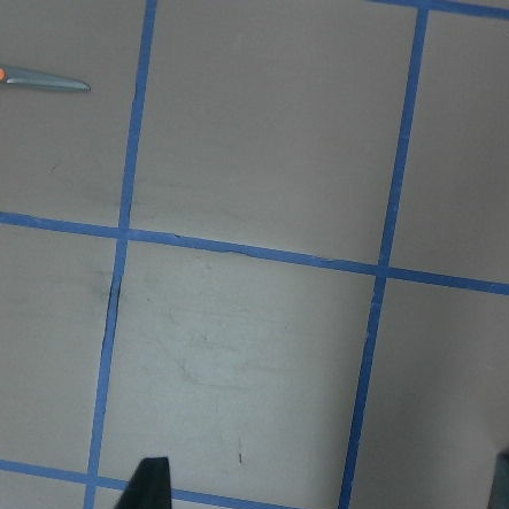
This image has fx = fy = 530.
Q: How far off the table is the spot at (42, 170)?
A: 0.0 cm.
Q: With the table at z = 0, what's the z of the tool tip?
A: 33.0 cm.
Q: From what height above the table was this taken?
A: 48.6 cm.
